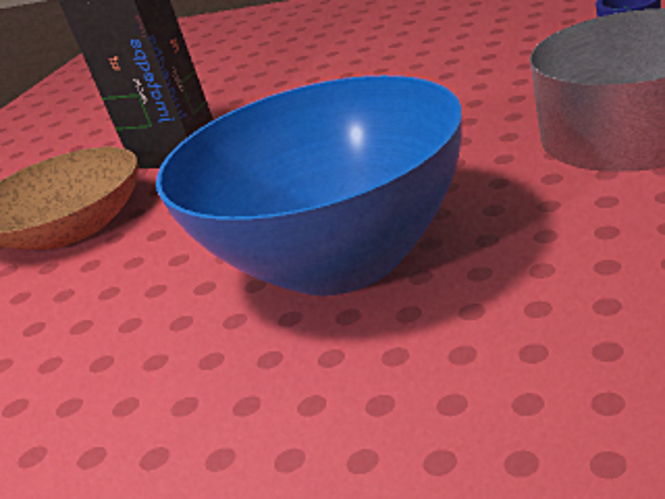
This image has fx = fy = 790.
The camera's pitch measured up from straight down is 60°.
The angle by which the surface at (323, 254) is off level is 64°.
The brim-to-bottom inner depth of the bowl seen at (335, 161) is 7.6 centimetres.
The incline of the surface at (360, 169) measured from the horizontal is 53°.
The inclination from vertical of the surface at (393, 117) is 22°.
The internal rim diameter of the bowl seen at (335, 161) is 16.3 centimetres.
